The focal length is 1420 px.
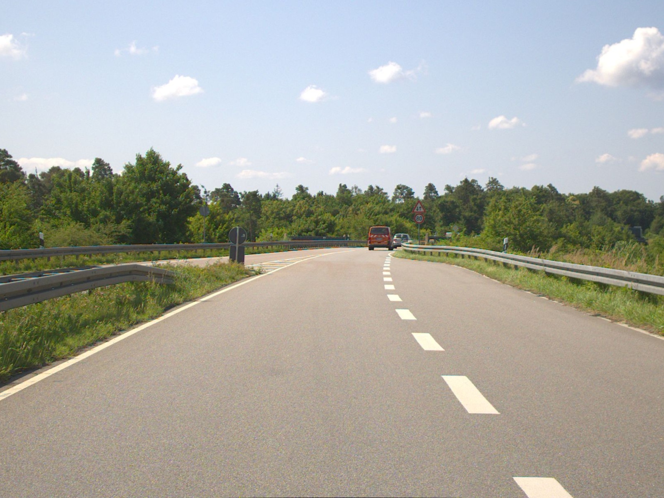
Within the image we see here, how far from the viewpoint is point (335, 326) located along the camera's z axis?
2148 centimetres

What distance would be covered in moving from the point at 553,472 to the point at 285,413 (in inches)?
125

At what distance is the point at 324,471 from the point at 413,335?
11048 millimetres

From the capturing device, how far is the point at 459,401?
12.7m

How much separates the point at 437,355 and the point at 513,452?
7.10 m

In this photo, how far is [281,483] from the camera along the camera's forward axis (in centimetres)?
848

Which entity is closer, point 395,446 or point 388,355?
point 395,446

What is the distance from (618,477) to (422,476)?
3.94 feet

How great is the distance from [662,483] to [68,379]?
6.97 meters

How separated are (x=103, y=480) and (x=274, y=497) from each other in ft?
3.60

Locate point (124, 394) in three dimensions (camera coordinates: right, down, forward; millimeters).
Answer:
(-1864, 1295, 12778)

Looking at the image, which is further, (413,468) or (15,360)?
(15,360)

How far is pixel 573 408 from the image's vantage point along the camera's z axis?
1214 centimetres

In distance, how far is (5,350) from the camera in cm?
1443

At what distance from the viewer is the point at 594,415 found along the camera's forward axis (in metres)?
11.8

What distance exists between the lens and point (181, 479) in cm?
856

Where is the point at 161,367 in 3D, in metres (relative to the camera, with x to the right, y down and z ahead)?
(-1.82, 1.26, 15.16)

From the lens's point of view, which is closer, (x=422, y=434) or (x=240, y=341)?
(x=422, y=434)

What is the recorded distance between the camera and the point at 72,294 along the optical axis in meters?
18.9

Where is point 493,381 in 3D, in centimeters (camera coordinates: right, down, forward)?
(162, 131, 1421)

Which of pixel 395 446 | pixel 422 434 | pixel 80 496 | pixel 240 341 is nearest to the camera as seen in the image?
pixel 80 496

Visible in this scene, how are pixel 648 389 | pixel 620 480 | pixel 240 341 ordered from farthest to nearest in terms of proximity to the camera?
pixel 240 341, pixel 648 389, pixel 620 480

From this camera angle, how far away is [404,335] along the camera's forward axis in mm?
19812
